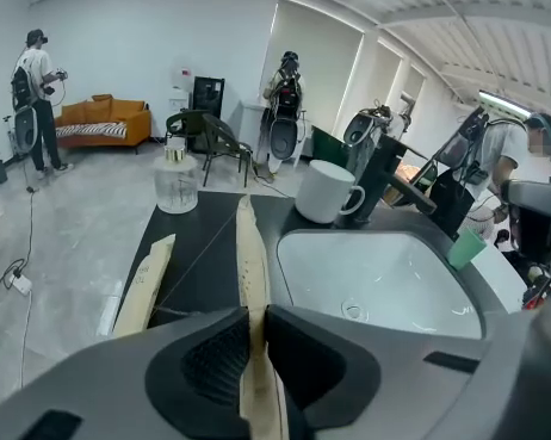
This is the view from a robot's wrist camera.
1. Estimate depth: the counter at pixel (189, 265). I need it in cm.
20 centimetres
2. Estimate how far point (197, 66) lies from point (252, 94) in the physical scene. I need it in cm.
89 centimetres
3. Less than 400 centimetres from the camera: is that where point (252, 94) is? Return a boolean.
true
4. How far off is point (198, 115) from whoever took this picture? I need it in cm.
166 centimetres
5. Less than 60 centimetres between the lens and point (279, 260)? Return a boolean.
true
